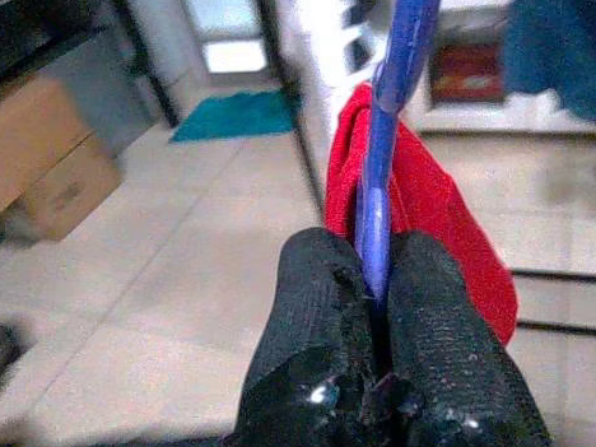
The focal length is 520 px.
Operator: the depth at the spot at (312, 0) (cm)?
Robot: Maybe 66.9 cm.
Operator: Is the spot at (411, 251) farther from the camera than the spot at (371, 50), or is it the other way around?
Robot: That would be the spot at (371, 50).
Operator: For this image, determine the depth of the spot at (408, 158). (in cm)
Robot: Maybe 12.2 cm.
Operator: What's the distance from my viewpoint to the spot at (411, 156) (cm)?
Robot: 12.3 cm from the camera.
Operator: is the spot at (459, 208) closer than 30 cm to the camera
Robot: yes
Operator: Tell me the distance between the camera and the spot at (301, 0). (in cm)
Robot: The spot at (301, 0) sits about 71.5 cm away.
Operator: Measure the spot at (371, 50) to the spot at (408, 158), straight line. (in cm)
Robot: Roughly 57.6 cm in a straight line.
